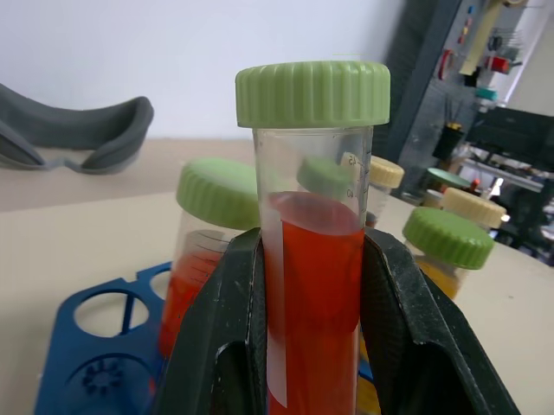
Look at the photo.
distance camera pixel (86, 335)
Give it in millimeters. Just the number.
135
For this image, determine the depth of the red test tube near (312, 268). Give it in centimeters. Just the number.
7.7
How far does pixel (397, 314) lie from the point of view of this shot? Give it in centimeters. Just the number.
6.3
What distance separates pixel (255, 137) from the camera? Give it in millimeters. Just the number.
78
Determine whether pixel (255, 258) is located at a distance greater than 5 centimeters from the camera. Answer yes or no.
yes
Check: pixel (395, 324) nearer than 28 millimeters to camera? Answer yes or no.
no
